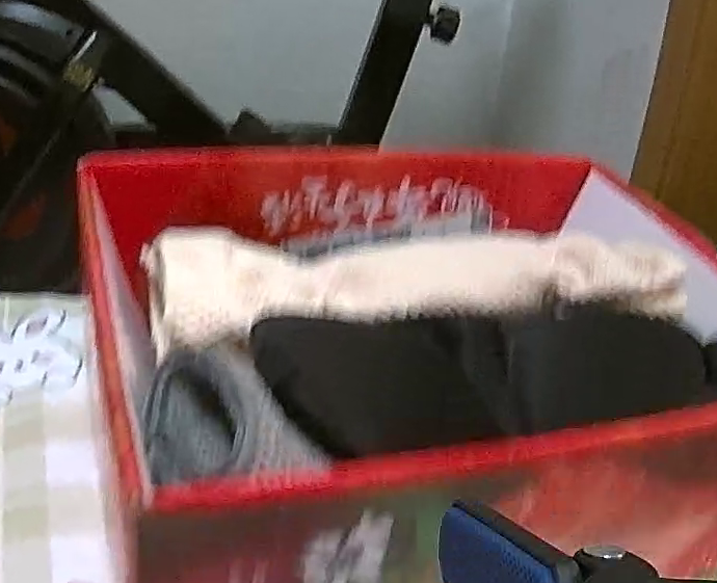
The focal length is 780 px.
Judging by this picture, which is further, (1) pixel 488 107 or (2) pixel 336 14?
(1) pixel 488 107

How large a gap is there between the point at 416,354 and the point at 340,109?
3.705ft

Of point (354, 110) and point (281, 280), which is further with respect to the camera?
point (354, 110)

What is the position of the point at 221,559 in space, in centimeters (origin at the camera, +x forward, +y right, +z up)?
(20.1, -3.6, -7.3)

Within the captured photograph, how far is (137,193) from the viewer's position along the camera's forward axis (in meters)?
0.373

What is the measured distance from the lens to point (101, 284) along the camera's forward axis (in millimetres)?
276

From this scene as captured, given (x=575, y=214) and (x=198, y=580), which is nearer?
(x=198, y=580)

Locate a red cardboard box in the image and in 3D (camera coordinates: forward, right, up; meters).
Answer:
(450, 467), at (0.212, 0.027, -0.048)

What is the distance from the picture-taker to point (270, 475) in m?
0.198

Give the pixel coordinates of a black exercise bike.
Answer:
(122, 58)

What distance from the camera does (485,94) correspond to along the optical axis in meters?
1.393

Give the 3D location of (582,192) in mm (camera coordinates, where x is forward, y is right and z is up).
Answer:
(470, 141, 61)

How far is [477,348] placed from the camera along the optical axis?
0.319 metres

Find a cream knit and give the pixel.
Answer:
(408, 268)

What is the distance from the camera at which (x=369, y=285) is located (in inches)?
13.05

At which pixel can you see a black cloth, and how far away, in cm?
[492, 378], 30.6 cm

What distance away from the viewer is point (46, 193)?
1.068m

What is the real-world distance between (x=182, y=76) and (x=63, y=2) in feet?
1.162

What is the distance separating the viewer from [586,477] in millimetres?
238

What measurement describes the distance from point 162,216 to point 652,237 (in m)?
0.268

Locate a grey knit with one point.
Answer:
(201, 425)
